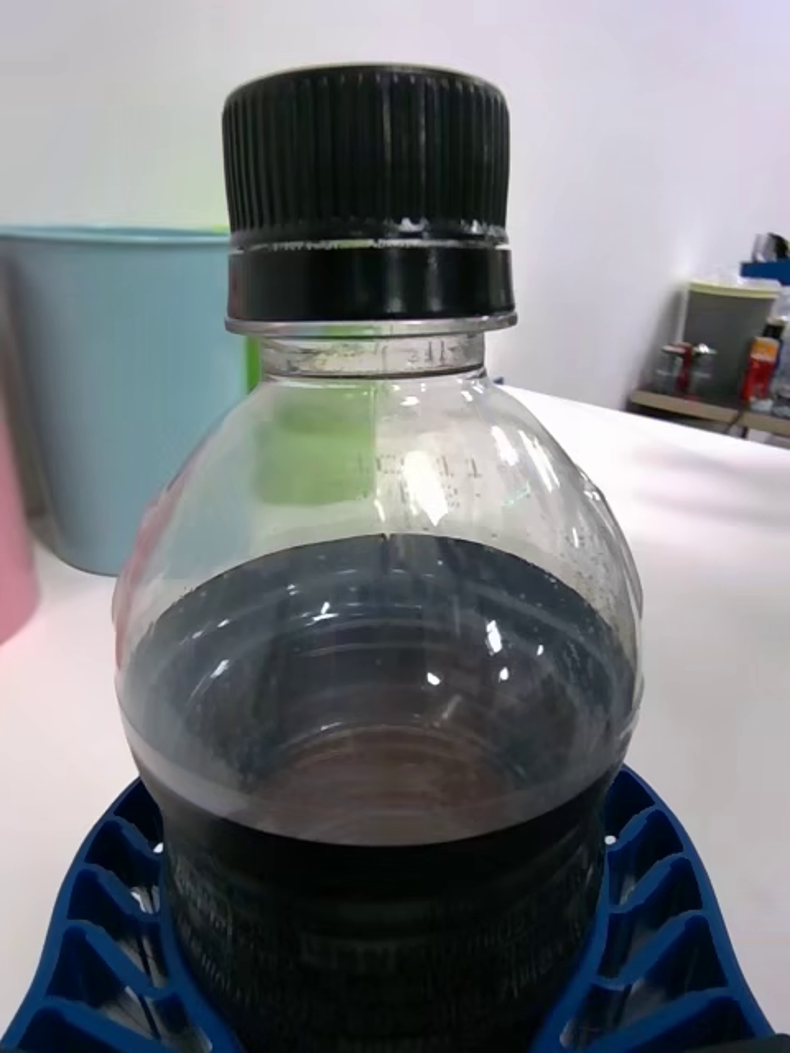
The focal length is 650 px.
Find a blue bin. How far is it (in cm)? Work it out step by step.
Position in the image: (119, 359)
Opposite edges: (31, 405), (244, 373)
Span in the image = sqrt((244 - 31)^2 + (405 - 373)^2) = 215 px
Actual span ≈ 13.9 cm
Depth = focal length * actual span / span in the image = 650 * 13.9 / 215 = 42.0 cm
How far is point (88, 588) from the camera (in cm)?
44.6
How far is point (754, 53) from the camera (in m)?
1.328
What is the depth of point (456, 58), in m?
0.735
